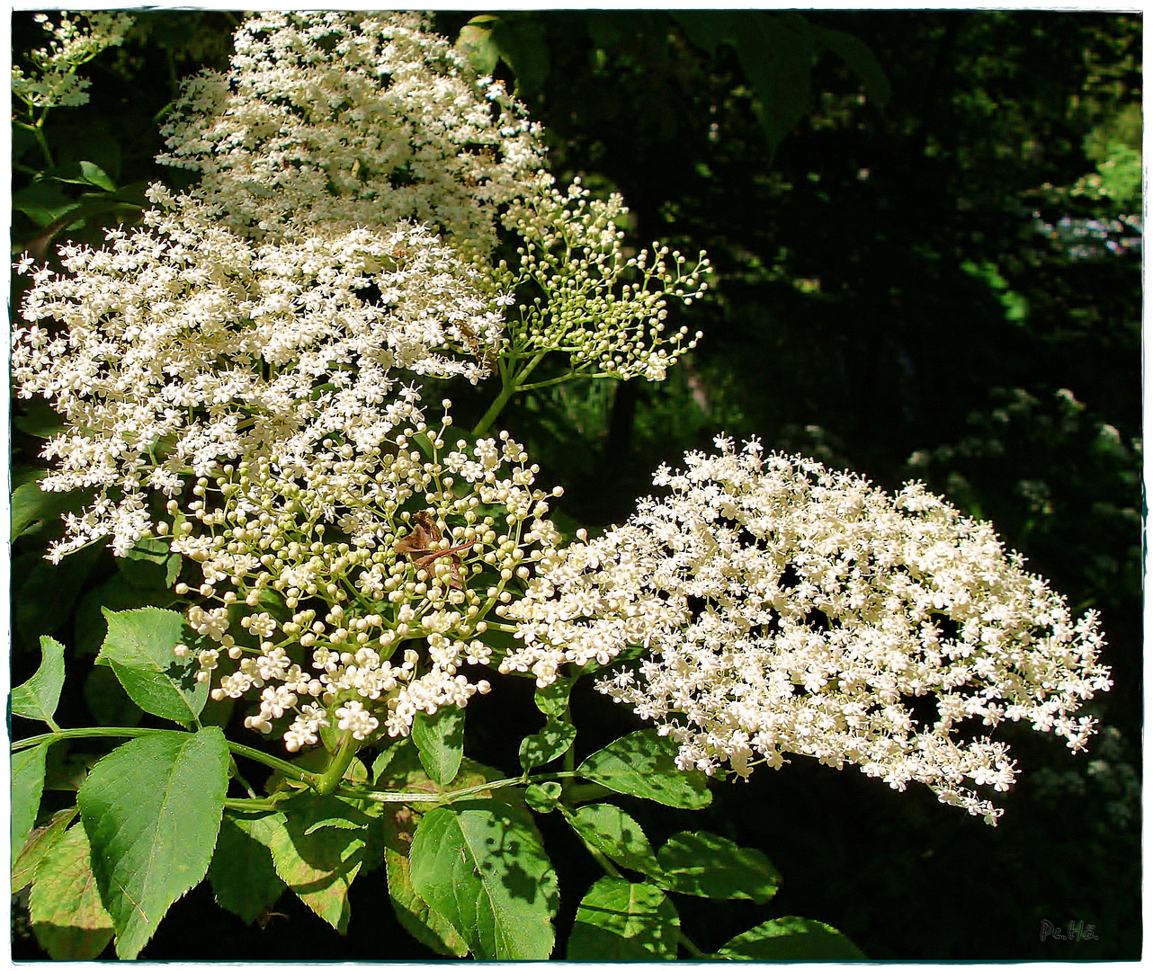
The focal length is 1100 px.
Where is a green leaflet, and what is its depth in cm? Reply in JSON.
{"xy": [152, 824], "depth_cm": 27.1}
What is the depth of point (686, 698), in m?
0.316
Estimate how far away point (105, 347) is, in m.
0.328
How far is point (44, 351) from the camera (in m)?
0.339
